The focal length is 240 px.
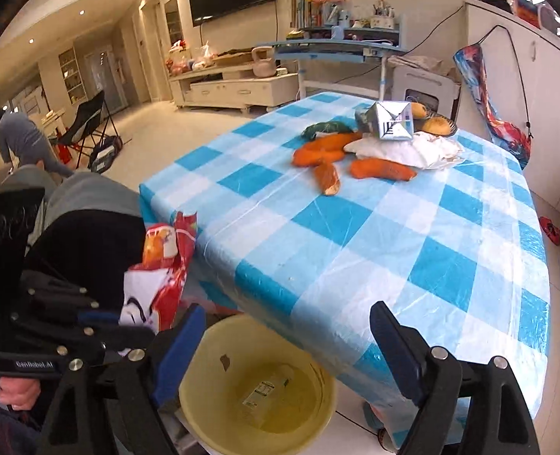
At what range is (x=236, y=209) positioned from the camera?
19.8 cm

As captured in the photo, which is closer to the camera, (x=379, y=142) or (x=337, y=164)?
(x=379, y=142)

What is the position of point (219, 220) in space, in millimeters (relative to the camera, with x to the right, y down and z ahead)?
(-49, -6, 189)

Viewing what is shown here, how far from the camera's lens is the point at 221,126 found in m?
1.622

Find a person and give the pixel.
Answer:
(18, 140)

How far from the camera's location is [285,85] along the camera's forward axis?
1416mm

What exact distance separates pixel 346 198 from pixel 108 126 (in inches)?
127.65

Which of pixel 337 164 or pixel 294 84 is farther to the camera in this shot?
pixel 294 84

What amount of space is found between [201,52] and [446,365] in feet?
8.375

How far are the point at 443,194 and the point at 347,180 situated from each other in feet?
0.331

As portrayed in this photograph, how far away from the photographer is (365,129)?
25.0 cm

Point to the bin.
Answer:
(318, 421)

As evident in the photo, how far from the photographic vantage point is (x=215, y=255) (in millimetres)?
166

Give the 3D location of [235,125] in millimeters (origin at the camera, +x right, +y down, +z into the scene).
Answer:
(-324, -734, 1574)

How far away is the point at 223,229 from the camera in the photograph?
0.181 m

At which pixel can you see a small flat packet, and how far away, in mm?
(262,394), 358 mm

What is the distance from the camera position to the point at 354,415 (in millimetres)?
361

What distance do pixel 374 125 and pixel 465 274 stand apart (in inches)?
6.61

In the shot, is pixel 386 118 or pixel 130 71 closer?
pixel 386 118

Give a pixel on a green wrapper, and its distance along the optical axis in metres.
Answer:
(322, 128), 0.261 metres

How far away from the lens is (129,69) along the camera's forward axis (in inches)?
121.34

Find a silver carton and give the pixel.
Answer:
(389, 121)
